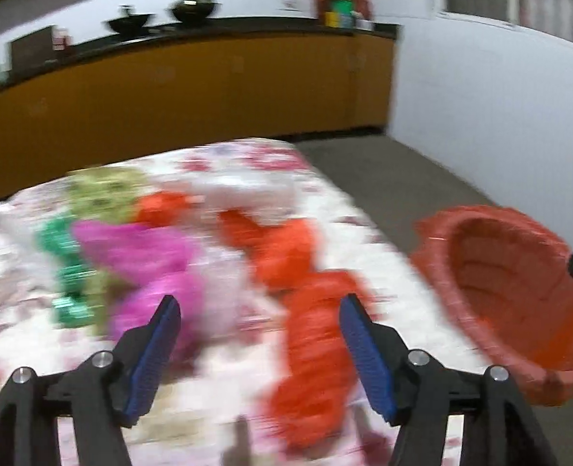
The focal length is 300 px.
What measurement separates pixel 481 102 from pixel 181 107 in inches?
65.79

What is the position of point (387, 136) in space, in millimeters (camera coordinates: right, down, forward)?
(773, -715, 2080)

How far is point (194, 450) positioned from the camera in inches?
5.45

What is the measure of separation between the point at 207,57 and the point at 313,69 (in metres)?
0.65

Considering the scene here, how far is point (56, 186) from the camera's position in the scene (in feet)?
1.29

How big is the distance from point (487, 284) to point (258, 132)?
1.58 metres

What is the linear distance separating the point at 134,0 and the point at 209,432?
2263 mm

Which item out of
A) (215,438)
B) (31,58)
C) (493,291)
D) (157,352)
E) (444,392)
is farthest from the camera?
(31,58)

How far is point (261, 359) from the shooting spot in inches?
7.72

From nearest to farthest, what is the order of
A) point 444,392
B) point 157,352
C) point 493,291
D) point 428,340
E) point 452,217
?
point 444,392 < point 157,352 < point 428,340 < point 452,217 < point 493,291

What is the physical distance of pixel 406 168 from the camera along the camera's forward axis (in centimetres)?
164.1

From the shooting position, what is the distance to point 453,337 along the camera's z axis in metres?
0.20

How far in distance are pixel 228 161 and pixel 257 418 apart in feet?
1.24

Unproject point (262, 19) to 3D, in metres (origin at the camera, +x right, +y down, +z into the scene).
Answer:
(-0.144, -1.545, 1.755)

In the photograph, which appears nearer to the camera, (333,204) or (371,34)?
(333,204)

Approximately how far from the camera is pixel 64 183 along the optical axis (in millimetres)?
403

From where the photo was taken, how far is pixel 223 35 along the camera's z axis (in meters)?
1.31

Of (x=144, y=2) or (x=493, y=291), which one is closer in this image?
(x=493, y=291)

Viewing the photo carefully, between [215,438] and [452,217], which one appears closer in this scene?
[215,438]

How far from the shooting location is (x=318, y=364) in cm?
15.3

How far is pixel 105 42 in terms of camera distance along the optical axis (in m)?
1.39

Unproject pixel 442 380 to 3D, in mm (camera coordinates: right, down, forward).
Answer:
(42, 39, 64)

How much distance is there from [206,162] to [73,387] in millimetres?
432
